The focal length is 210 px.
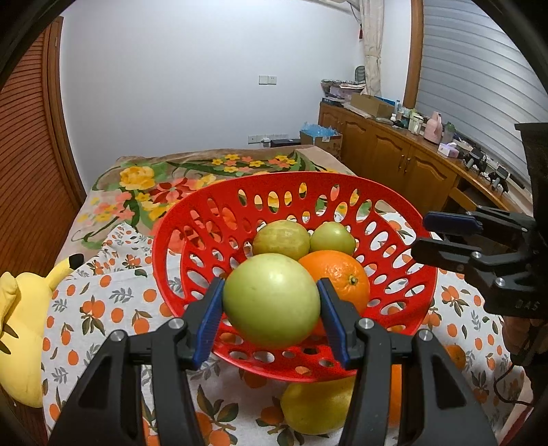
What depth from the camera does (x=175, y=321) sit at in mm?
72

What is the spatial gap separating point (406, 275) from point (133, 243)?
2.231 feet

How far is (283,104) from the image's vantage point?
1804 mm

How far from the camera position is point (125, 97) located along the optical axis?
121.1 centimetres

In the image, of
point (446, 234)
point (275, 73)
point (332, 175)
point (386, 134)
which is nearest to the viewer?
point (446, 234)

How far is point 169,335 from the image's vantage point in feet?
0.21

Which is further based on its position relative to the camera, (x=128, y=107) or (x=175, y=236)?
(x=128, y=107)

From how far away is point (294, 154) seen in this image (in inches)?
48.03

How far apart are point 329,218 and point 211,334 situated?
0.22 m

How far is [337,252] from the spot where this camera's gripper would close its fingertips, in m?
0.07

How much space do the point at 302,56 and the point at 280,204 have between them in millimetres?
2032

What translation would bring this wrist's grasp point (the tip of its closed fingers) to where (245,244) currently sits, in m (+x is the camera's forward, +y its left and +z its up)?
(0.125, 0.033, 0.015)

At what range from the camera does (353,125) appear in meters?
1.54

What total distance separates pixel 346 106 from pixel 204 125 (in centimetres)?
129.4

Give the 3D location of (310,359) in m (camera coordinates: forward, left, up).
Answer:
(0.127, -0.027, -0.093)

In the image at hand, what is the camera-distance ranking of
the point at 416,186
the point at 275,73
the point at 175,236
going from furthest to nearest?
the point at 275,73 → the point at 416,186 → the point at 175,236

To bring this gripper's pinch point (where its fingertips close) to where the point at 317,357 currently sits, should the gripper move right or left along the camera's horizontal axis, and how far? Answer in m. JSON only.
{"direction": "right", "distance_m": 0.033}

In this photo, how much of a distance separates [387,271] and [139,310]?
27.9cm

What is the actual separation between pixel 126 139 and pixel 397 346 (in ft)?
7.07

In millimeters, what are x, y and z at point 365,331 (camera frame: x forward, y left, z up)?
(69, -36, -40)

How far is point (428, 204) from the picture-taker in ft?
3.49

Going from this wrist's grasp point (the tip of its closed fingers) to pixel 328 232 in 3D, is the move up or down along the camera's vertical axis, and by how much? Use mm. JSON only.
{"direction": "up", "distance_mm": 30}

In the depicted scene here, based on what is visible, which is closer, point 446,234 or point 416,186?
point 446,234

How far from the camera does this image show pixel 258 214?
0.853 feet

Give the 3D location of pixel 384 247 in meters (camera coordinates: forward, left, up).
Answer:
(0.210, -0.124, -0.022)

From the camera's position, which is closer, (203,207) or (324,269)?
(324,269)

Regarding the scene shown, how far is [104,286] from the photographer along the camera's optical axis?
0.678 feet
